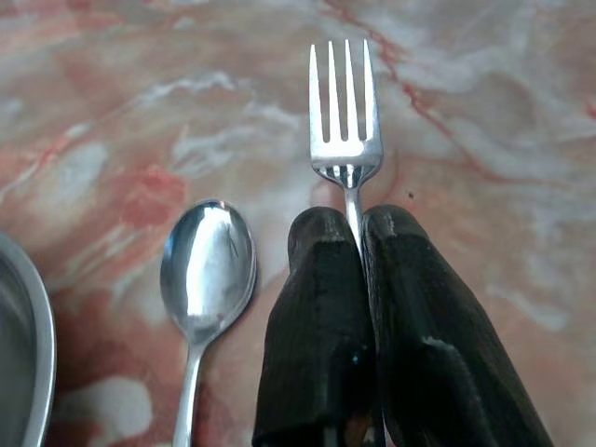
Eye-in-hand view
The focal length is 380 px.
From the viewpoint of this photo, point (163, 147) is 22.9 cm away.
The image puts point (573, 182) at a depth of 19.0 cm.
Given point (5, 283) and point (365, 142), the farther one from the lens is point (5, 283).
